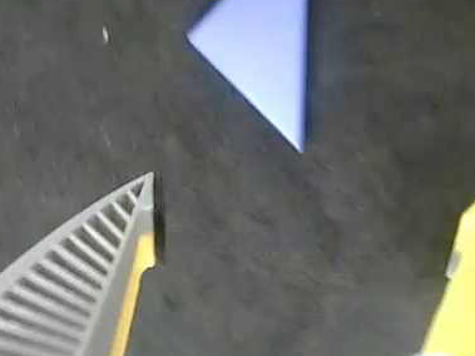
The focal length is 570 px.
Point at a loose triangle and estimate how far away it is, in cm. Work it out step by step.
Location: (266, 48)
Opposite edges: (189, 30), (307, 33)
Apparent size = √((307 - 189)² + (33 - 30)²) = 118 px
Real size ≈ 3.4 cm
Depth = focal length · real size / apparent size = 570 · 3.4 / 118 = 16.4 cm
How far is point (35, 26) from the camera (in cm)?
18.0
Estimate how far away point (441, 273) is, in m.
0.180
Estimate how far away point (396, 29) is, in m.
0.163
